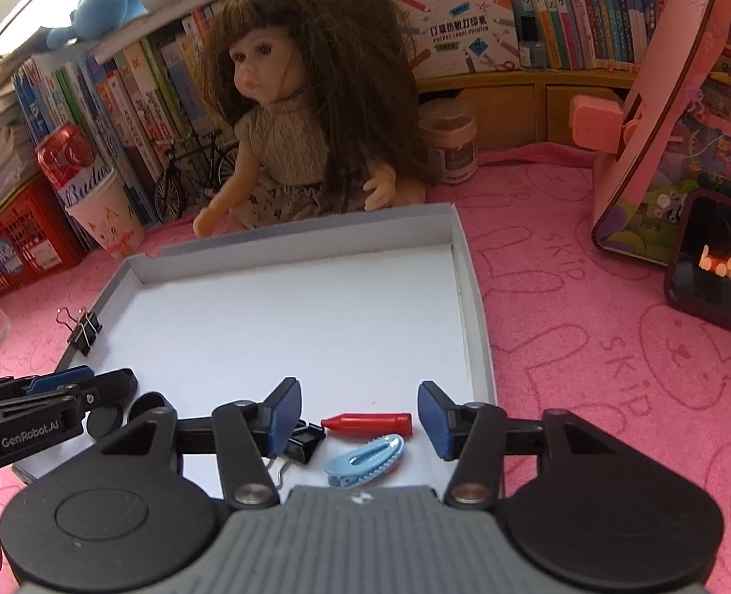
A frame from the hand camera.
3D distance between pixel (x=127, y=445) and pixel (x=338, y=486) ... 111 millimetres
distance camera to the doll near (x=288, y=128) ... 282 millimetres
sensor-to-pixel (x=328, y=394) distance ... 201 millimetres
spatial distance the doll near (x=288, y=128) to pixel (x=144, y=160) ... 247 millimetres
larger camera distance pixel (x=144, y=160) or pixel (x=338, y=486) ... pixel (x=144, y=160)
